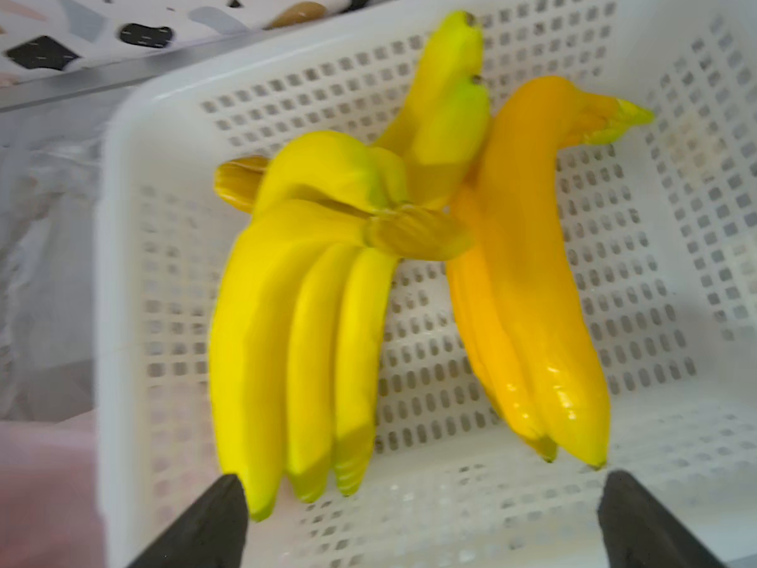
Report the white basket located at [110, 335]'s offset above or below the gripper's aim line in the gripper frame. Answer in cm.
down 4 cm
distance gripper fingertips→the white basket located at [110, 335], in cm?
19 cm
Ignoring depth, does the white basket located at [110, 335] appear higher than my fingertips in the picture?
yes
